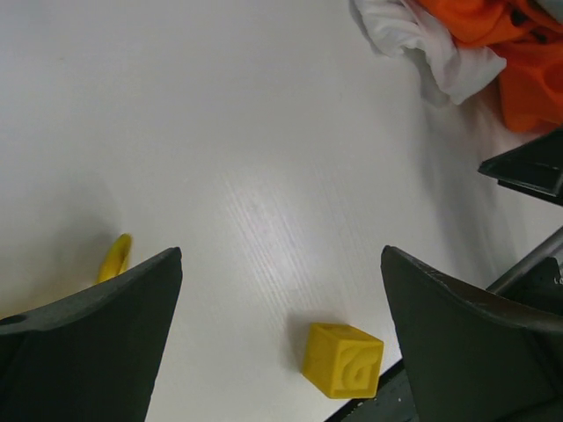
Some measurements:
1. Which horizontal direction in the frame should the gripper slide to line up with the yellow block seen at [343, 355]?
right
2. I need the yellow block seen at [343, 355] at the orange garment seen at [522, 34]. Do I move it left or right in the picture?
right
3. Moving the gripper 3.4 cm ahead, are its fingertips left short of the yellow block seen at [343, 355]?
no
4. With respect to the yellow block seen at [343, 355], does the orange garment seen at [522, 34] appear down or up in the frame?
up
